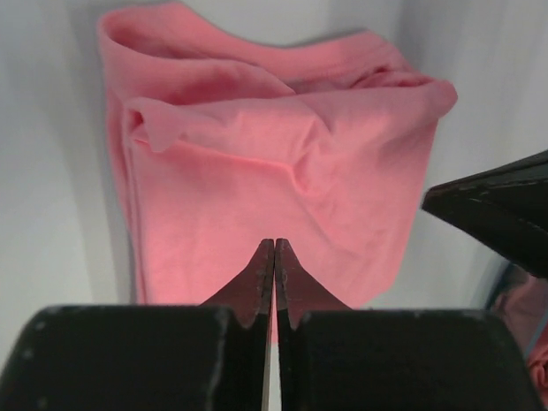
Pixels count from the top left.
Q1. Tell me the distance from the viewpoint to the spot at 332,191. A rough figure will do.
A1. About 10in

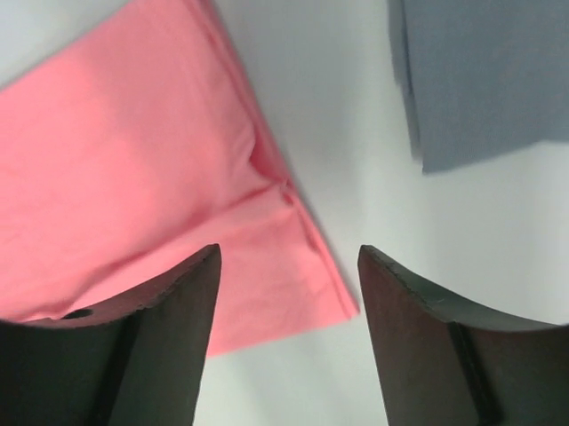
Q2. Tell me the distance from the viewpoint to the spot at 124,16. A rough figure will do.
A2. About 7in

